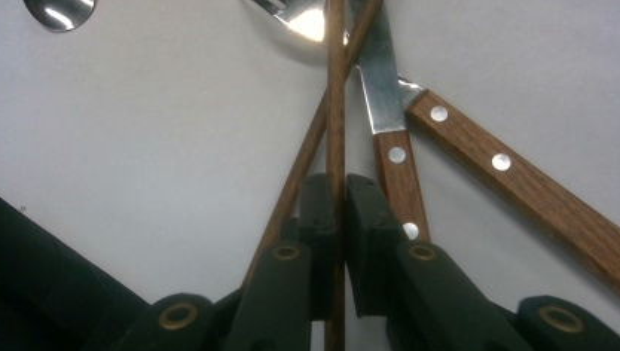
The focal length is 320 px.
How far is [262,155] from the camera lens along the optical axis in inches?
5.40

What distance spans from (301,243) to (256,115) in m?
0.08

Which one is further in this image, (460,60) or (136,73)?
(136,73)

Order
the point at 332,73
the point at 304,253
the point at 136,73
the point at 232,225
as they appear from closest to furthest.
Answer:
the point at 304,253 → the point at 332,73 → the point at 232,225 → the point at 136,73

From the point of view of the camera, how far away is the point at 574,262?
10.8 centimetres

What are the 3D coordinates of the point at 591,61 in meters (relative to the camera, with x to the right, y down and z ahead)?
(0.107, -0.043, 0.123)

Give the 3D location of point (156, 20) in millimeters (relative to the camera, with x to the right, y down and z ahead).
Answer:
(-78, -80, 164)

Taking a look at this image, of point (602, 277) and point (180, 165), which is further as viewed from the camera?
point (180, 165)

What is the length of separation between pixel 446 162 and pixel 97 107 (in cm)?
16.3

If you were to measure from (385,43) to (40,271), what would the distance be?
177 millimetres

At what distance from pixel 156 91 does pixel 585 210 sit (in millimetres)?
176

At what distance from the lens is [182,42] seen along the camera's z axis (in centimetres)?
15.8

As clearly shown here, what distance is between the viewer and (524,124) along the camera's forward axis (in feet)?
0.40

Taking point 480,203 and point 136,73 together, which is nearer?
point 480,203

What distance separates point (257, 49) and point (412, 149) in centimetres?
8.3

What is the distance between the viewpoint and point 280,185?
0.435 feet

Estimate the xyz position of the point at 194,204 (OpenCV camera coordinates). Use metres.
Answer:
(-0.049, 0.012, 0.137)

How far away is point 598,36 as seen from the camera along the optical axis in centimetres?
12.5

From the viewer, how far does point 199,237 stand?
13.3 centimetres

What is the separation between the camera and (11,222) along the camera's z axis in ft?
0.49

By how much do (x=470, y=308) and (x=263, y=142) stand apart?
104 mm

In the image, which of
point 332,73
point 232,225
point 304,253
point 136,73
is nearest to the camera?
point 304,253

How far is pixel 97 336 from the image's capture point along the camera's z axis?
129 mm
